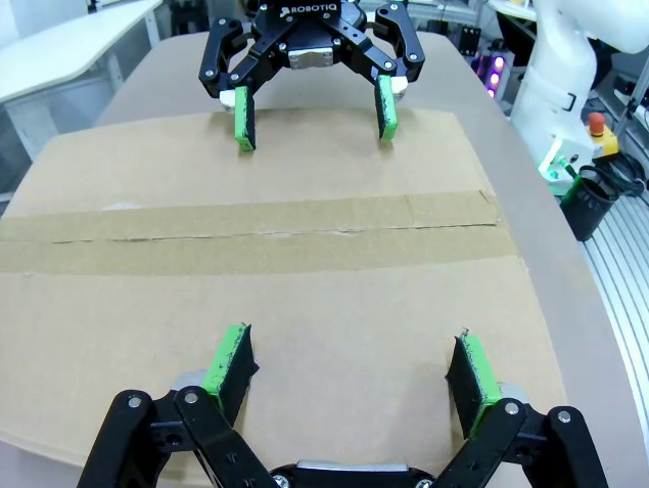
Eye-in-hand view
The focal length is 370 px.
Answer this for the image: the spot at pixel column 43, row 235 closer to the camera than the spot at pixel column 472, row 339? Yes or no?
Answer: no
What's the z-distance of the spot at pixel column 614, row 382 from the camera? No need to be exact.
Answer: around 214 mm
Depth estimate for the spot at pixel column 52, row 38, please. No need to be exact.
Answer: around 764 mm
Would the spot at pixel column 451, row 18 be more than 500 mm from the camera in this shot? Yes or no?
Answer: yes
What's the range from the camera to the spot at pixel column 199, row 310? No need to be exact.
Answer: around 167 mm
